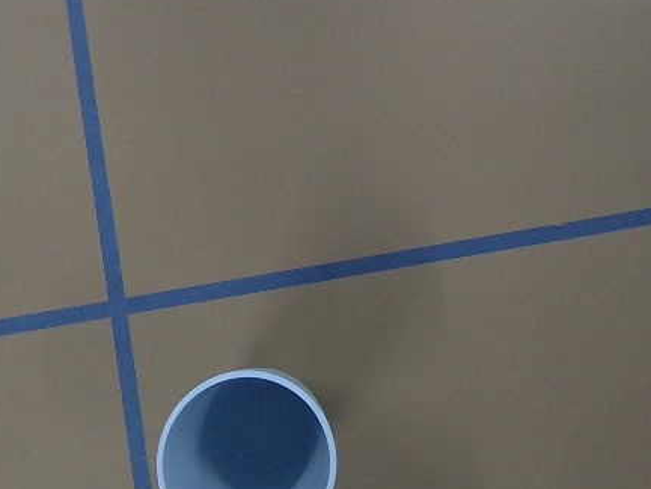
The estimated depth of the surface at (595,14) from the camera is 43 cm.
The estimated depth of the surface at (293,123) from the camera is 43 cm.
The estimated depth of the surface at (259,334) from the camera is 42 cm.
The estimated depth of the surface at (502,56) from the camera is 43 cm.
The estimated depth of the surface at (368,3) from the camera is 43 cm.
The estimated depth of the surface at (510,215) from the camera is 42 cm.
